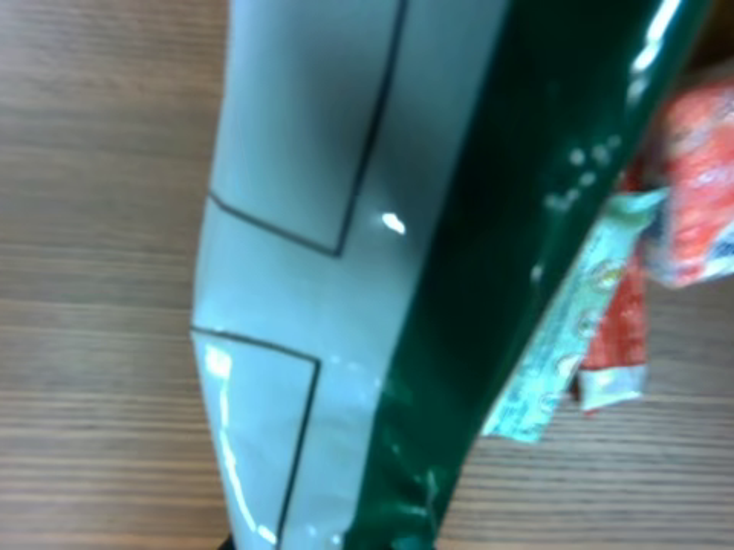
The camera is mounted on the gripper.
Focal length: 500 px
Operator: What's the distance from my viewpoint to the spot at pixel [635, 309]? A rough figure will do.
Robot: The camera is 0.21 m from the spot at pixel [635, 309].
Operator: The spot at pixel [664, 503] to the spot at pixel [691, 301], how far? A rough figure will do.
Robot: Roughly 0.13 m.
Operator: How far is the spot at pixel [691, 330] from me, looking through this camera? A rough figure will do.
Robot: 0.24 m from the camera.
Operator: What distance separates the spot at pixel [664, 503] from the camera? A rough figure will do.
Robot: Somewhere near 0.28 m.
